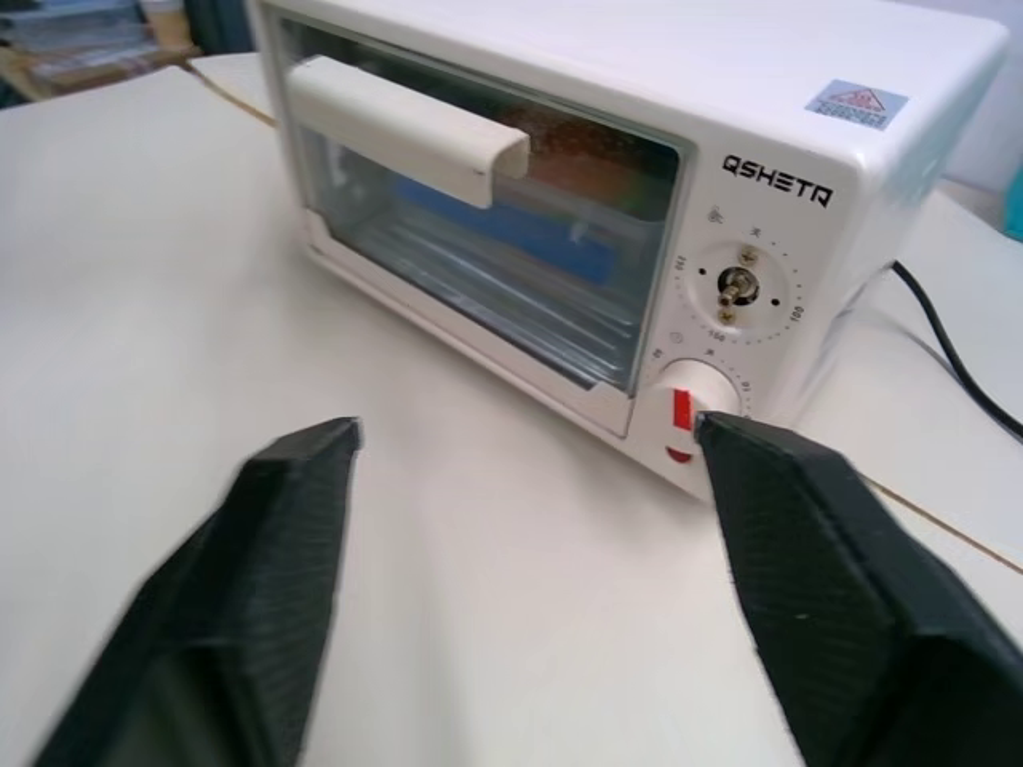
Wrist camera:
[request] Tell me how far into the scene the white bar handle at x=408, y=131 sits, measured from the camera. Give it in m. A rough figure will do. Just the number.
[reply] 0.25
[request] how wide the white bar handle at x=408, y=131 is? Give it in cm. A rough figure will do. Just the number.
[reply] 3
